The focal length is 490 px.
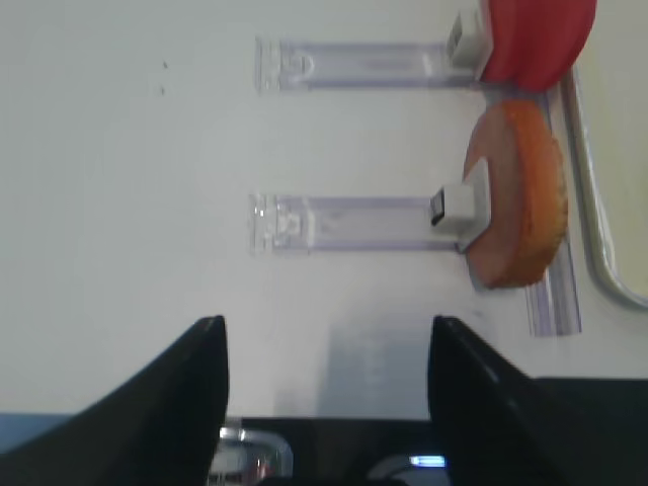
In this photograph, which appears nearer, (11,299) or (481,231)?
(481,231)

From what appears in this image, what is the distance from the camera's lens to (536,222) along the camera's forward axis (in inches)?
8.10

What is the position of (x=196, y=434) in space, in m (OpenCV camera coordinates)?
(-0.025, 0.041, 0.096)

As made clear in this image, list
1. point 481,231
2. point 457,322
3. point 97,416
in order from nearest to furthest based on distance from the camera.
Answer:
1. point 97,416
2. point 457,322
3. point 481,231

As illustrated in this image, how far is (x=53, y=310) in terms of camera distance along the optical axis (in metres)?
0.285

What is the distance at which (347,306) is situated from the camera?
0.935ft

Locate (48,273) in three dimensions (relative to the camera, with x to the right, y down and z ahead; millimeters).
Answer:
(-161, 31, 291)

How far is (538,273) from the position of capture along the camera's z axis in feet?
0.729

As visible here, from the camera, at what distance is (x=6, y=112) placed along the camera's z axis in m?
0.324

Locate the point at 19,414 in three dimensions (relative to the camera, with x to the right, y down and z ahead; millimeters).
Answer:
(-165, 105, 269)

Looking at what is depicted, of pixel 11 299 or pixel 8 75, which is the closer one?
pixel 11 299

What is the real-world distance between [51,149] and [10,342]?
11.9 cm

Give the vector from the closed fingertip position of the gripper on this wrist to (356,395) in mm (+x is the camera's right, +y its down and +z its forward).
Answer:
(16, 67, 150)

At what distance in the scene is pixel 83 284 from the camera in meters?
0.290

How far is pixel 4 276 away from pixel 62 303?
39 millimetres

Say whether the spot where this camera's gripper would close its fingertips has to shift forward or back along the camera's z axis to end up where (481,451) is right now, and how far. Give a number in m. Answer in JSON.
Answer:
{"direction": "back", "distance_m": 0.035}

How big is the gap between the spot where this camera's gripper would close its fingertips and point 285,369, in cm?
16.5

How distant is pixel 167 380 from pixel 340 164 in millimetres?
238

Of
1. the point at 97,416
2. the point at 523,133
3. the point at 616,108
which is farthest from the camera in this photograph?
the point at 616,108

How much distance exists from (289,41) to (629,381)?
293 mm

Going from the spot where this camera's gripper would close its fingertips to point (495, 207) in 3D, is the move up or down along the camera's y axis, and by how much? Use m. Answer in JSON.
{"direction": "up", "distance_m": 0.034}

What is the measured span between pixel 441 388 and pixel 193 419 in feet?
0.169

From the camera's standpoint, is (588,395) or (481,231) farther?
(588,395)

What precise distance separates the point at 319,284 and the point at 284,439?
0.085 m

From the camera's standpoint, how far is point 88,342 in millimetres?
280

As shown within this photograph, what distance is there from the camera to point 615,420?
270 mm

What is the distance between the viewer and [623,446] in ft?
0.221
